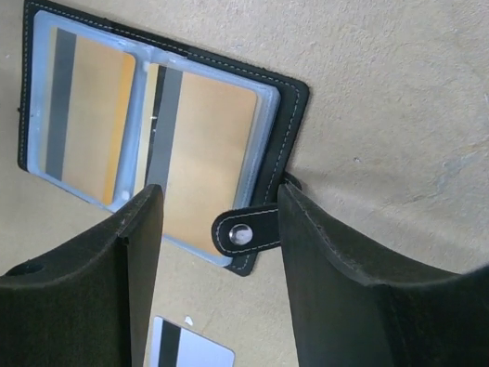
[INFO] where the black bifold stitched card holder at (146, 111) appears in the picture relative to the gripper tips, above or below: above
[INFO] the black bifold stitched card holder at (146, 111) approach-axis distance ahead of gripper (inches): 2.4
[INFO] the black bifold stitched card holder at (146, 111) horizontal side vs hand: left
